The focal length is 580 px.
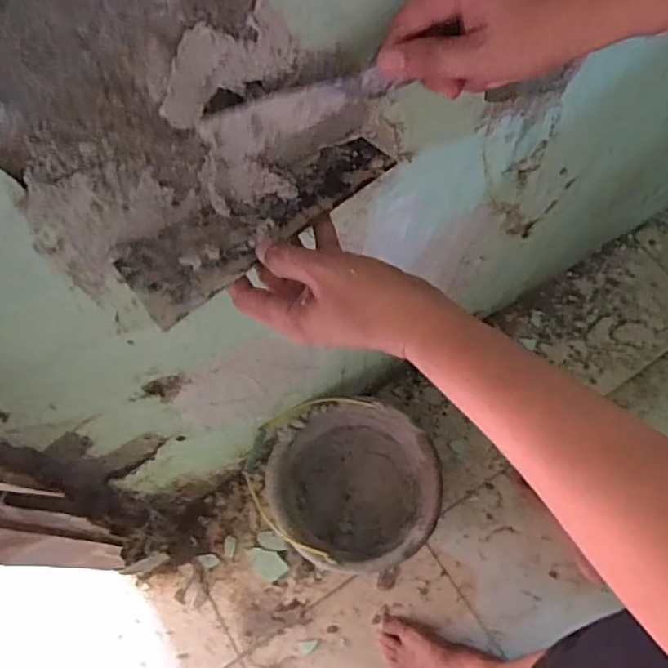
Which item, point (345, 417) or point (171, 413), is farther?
point (345, 417)

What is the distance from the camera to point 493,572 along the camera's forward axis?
1097mm

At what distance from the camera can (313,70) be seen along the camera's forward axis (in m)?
0.38

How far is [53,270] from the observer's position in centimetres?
40.1

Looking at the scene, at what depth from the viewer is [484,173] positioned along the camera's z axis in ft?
2.18

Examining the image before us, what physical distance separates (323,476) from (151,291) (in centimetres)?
82.0

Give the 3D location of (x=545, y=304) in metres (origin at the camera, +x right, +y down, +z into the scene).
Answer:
(0.478, -0.067, 1.300)

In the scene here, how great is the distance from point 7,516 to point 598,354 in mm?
1152

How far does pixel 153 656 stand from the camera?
3.513 ft

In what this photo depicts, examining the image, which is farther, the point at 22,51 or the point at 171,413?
the point at 171,413

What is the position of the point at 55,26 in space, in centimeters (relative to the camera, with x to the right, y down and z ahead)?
(-13.4, -14.8, 27.7)

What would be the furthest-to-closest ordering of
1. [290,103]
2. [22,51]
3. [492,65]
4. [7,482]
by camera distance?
[7,482], [290,103], [492,65], [22,51]

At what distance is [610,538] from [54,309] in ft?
1.30

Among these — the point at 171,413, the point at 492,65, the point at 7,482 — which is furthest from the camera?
the point at 171,413

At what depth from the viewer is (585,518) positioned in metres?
0.29

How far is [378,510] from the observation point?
1.12m

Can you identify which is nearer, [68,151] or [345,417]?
[68,151]

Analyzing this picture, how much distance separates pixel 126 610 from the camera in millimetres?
1127

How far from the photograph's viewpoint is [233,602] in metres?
1.10

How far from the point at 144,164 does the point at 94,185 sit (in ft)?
0.12

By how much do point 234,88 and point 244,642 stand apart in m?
1.02

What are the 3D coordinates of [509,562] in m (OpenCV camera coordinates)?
(0.335, 0.437, 1.102)

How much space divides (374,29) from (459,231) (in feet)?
1.32
